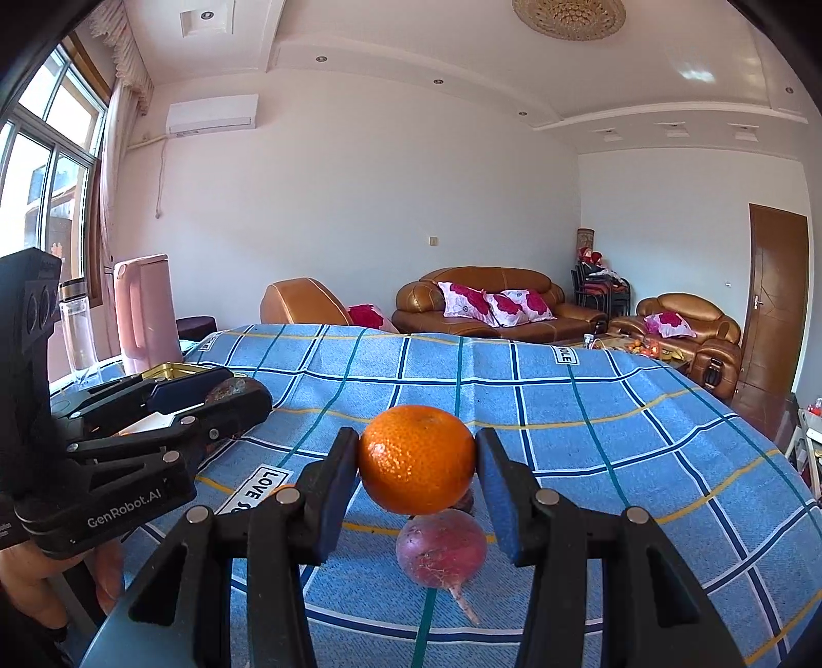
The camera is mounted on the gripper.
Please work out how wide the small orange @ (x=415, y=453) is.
0.041 m

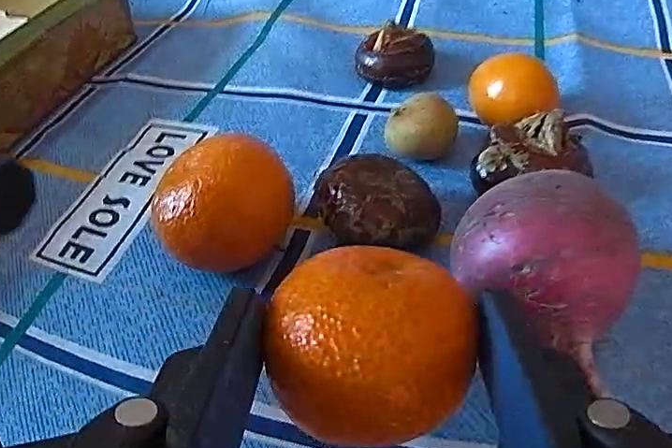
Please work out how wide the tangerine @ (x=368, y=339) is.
0.041 m

